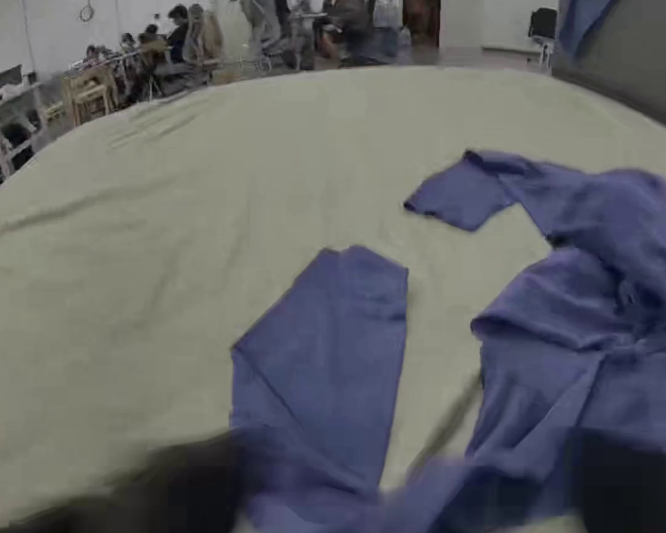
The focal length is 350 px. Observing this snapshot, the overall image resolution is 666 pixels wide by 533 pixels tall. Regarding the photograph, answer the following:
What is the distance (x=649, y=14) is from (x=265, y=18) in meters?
3.468

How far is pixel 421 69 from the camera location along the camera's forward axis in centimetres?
108.5

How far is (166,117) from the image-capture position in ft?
2.833

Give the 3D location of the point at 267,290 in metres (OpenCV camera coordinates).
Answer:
(-0.055, 0.019, 0.293)

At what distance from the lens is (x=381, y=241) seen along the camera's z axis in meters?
0.325

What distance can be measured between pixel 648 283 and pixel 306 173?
0.404m

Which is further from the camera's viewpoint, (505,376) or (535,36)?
(535,36)

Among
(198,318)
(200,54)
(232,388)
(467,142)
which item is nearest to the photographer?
(232,388)

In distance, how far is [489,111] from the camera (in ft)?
2.117

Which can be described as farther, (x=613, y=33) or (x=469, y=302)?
(x=613, y=33)

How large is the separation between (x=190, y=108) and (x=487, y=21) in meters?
7.370

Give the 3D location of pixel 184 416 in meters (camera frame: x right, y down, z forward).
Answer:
(-0.101, 0.096, 0.210)

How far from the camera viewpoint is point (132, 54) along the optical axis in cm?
380.7

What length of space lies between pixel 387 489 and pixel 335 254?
20.0 centimetres

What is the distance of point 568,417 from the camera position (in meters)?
0.154

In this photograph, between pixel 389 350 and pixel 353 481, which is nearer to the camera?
pixel 353 481

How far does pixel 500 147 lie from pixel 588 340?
1.262 ft

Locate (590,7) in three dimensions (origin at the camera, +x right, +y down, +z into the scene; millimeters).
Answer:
(808, -899, 749)

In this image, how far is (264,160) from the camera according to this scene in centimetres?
50.9

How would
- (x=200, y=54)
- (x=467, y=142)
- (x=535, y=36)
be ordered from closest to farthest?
(x=467, y=142) → (x=200, y=54) → (x=535, y=36)

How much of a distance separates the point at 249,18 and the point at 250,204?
12.399ft

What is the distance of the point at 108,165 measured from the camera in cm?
62.8

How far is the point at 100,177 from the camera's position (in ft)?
1.891
